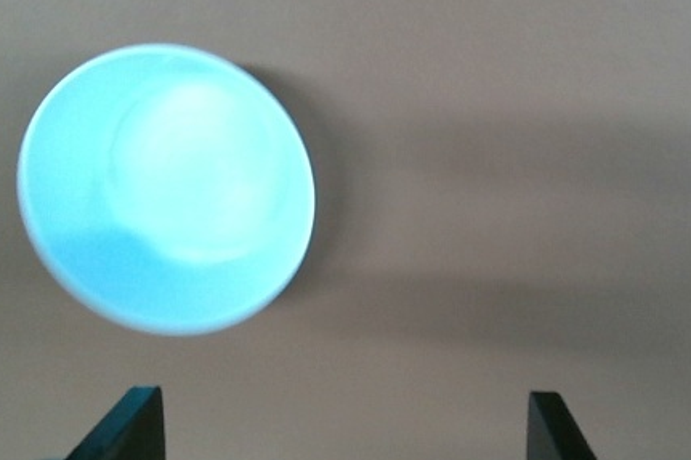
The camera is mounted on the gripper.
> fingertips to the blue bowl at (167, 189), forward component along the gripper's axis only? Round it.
Around 5 in forward.
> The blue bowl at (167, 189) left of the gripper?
Yes.
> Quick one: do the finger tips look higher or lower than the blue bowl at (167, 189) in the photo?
The finger tips are lower in the photo.
